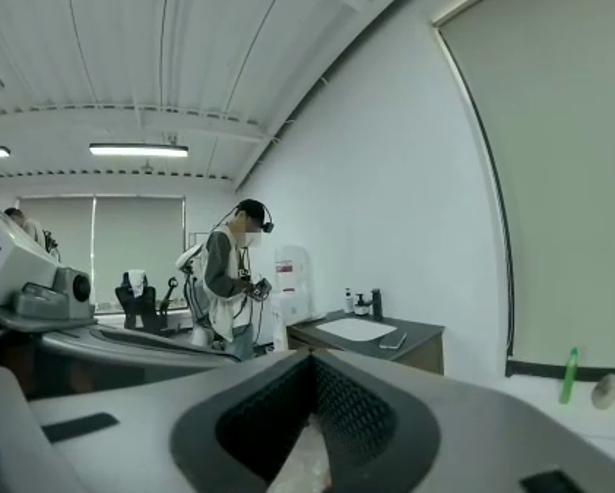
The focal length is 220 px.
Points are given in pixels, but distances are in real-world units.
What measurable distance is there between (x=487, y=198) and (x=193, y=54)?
2440 mm

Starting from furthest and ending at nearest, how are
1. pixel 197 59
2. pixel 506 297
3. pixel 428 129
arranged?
1. pixel 197 59
2. pixel 428 129
3. pixel 506 297

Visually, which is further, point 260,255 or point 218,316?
point 260,255

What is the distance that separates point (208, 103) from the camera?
216.3cm

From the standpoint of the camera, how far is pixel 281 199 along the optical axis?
2.637 metres

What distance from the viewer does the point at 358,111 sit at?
4.796 ft

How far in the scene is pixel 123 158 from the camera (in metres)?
2.963

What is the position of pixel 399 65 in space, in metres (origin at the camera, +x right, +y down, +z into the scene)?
(0.583, -1.164, 1.105)

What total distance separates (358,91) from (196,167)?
344.4 centimetres

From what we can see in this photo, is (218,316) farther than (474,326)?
Yes

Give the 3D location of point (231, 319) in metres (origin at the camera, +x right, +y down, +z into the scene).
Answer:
(-0.436, 0.419, 1.197)

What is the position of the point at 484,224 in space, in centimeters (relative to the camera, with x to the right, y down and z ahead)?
(78.0, -9.6, 81.1)

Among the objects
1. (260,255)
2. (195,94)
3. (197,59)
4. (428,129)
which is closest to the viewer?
(428,129)

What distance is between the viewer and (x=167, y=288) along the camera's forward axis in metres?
3.816

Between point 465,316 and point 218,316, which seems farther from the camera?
point 218,316

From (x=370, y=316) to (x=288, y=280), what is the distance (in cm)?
96.9

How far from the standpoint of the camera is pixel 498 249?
0.796 m

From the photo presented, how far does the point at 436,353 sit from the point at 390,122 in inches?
53.10

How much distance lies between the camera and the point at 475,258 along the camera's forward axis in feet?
2.786

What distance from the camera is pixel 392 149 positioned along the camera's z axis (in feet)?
4.046

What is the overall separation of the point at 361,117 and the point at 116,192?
449.3cm

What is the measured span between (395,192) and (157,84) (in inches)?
97.97

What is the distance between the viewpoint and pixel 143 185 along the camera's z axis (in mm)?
3675
